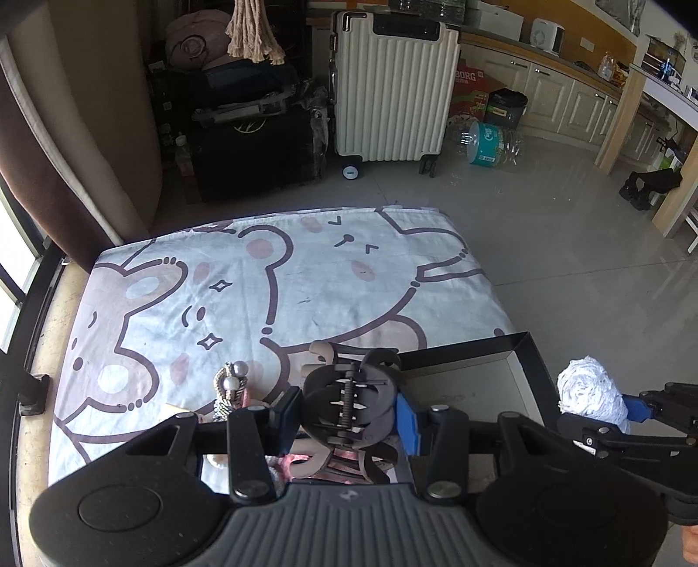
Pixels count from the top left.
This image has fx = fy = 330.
How far do you reckon pixel x=610, y=199 is from pixel x=80, y=246?
(1) 196.3 cm
(2) 138.5 cm
(3) 97.8 cm
-> 1
Roughly how far is the ribbed white suitcase at pixel x=392, y=87 from the black case at pixel x=258, y=148 in the actual scene?
(1) 127.4 cm
(2) 41.3 cm
(3) 23.5 cm
(4) 72.6 cm
-> 2
What's nearer the camera in this picture, pixel x=610, y=199 or the ribbed white suitcase at pixel x=392, y=87?
(1) the ribbed white suitcase at pixel x=392, y=87
(2) pixel x=610, y=199
-> 1
Tell me the distance from the camera to the black case at pixel x=258, y=148.
(1) 76.3 cm
(2) 163.8 cm
-> 1
I want to know how far pixel x=308, y=502 is from the camera.
(1) 1.7 cm
(2) 10.4 cm
(3) 5.7 cm
(4) 3.1 cm
-> 3
